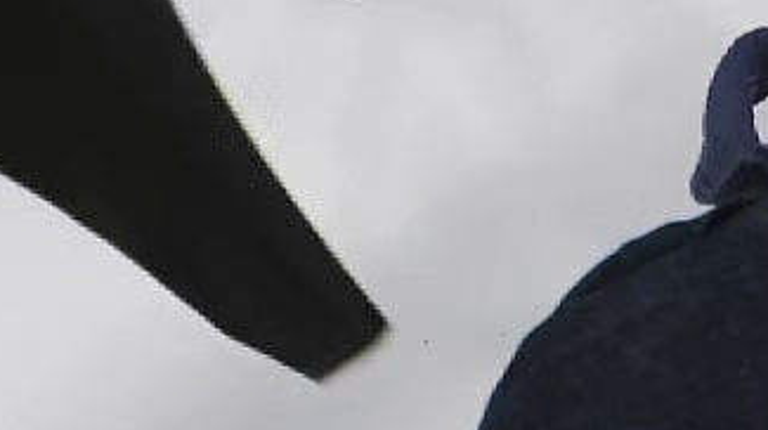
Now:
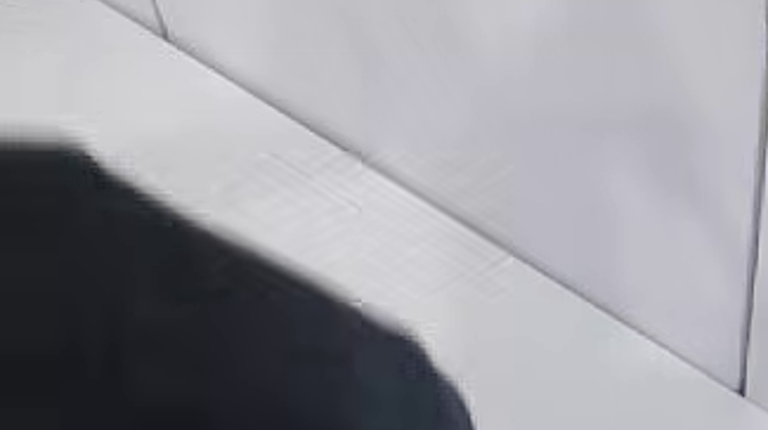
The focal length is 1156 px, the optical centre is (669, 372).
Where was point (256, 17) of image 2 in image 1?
out of view
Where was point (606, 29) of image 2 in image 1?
out of view
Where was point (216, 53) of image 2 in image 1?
out of view
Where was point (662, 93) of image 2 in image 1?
out of view
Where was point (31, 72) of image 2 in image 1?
out of view
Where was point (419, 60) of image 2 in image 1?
out of view
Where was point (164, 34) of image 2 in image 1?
out of view
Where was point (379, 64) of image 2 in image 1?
out of view
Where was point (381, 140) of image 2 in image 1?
out of view
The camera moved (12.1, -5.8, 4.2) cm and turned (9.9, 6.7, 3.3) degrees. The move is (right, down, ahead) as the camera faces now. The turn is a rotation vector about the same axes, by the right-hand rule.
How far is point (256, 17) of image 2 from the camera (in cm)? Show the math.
In image 1: out of view, so can't triangulate
Estimated depth ≈ 59.8 cm
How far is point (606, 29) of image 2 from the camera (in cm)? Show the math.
In image 1: out of view, so can't triangulate
Estimated depth ≈ 42.1 cm
